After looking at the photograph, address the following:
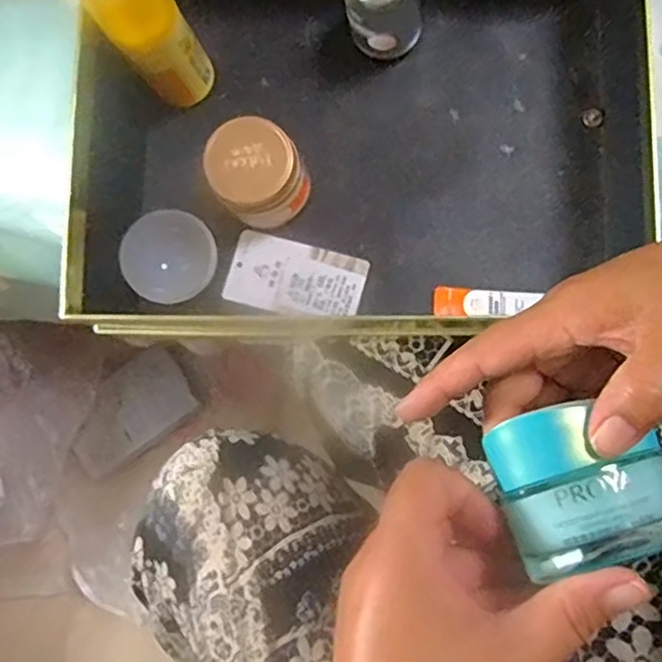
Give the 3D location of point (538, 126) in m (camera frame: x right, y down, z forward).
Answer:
(0.145, -0.142, 0.443)

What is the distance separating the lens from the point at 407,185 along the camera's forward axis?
45.5 centimetres

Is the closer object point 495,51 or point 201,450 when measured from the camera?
point 495,51

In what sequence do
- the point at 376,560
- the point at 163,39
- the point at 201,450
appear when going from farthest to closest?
the point at 201,450 > the point at 163,39 > the point at 376,560

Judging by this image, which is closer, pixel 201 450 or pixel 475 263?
pixel 475 263

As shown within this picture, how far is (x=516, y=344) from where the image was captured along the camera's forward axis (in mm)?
269

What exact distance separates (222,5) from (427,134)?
15.8cm

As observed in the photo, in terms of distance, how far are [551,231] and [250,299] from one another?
0.693ft

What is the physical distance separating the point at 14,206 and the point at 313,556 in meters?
0.32

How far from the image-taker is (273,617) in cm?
43.2

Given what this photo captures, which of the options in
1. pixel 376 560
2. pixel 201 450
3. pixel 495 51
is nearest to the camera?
pixel 376 560

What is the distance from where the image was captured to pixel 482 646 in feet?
0.73

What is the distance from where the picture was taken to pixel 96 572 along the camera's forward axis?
812 mm

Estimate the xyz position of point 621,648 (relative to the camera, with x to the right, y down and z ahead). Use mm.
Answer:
(113, 123, 246)

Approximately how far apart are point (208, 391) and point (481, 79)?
0.59m

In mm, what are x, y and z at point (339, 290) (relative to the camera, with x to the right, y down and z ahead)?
(8, -27, 448)

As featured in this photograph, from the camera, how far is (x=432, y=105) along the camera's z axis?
0.46 meters

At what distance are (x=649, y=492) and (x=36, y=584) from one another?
85.1cm

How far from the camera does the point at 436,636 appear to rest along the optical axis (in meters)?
0.23

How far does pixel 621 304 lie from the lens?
246 mm

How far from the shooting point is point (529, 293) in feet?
1.41

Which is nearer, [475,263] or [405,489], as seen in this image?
[405,489]

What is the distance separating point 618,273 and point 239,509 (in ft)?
1.01
